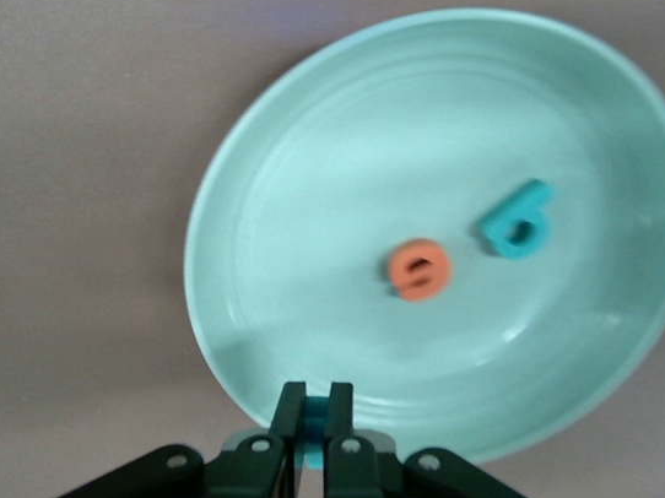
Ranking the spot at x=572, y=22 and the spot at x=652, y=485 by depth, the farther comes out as the spot at x=652, y=485.
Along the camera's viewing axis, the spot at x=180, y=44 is 16.7 cm out.
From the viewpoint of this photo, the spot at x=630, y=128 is 16.9 cm away.
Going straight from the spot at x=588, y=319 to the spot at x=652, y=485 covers 15.1 cm.
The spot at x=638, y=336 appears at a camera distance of 20.3 cm.
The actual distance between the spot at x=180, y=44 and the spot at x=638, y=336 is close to 22.1 cm.
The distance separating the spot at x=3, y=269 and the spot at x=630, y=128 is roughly 25.5 cm.
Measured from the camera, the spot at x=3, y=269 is 20.1 cm away.
